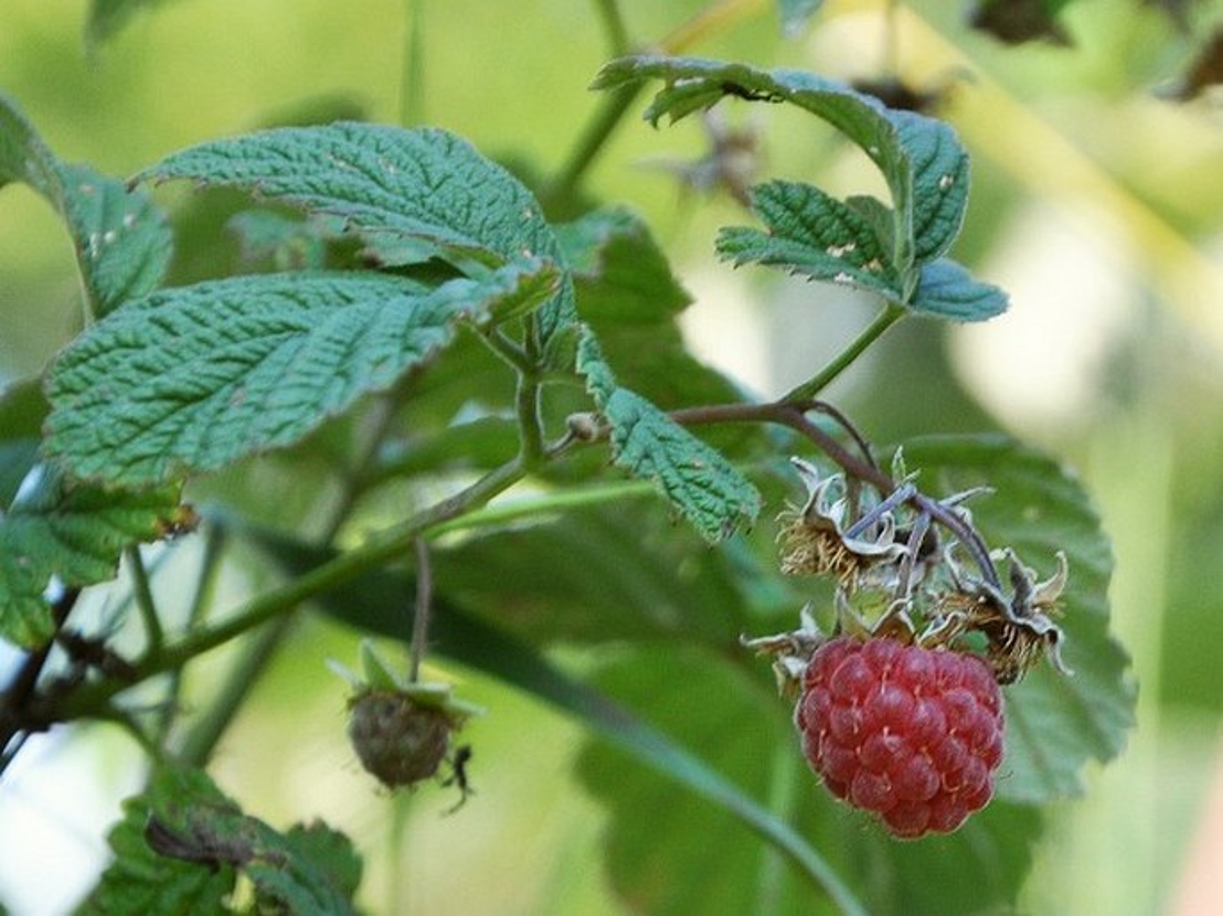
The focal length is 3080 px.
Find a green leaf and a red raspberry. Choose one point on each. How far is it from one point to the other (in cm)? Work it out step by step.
Green leaf: at (254, 365), depth ≈ 23.2 cm
Red raspberry: at (902, 731), depth ≈ 25.1 cm
Difference across the image ≈ 5.8 cm
Depth difference = 25.1 - 23.2 = 1.9 cm
Distance = sqrt(difference across the image^2 + depth difference^2) = sqrt(5.8^2 + 1.9^2) = 6.1 cm
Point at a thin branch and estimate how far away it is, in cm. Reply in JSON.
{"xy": [300, 588], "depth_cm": 27.8}
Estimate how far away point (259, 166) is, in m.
0.245
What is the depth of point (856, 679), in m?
0.249
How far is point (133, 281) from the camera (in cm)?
27.3
